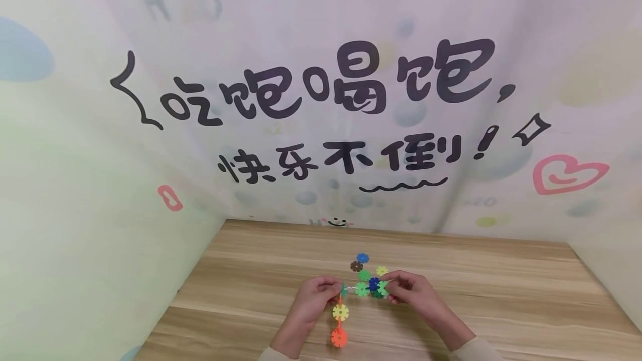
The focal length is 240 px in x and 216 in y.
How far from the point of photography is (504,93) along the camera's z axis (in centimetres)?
40.3

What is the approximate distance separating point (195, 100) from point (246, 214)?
0.40m

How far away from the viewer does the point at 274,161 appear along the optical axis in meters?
0.56

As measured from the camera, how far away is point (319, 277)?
52.2 cm

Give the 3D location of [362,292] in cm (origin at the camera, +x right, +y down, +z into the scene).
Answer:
(8.5, 26.2, 50.5)

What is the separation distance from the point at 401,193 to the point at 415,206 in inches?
2.83

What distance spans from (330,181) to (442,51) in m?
0.36

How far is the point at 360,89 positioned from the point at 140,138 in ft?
1.37

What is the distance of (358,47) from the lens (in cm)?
38.4

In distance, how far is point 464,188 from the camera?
579 millimetres

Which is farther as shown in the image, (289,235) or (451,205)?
(289,235)

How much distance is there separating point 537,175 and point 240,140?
666mm

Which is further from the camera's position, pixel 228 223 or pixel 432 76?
pixel 228 223

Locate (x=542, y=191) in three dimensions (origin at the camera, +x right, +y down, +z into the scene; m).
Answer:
(0.510, 0.027, 0.555)

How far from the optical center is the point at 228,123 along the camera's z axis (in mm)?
501

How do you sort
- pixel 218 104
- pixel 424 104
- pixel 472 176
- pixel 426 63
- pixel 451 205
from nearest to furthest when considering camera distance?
pixel 426 63, pixel 424 104, pixel 218 104, pixel 472 176, pixel 451 205

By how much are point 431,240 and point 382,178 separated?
0.955 ft

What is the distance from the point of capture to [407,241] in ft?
2.28

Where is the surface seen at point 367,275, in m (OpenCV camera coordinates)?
(0.115, 0.267, 0.609)

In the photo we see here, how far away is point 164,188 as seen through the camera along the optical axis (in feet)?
1.83

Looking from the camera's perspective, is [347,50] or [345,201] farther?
[345,201]

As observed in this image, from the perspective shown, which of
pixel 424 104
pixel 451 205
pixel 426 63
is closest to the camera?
pixel 426 63

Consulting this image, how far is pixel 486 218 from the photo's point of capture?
2.136ft
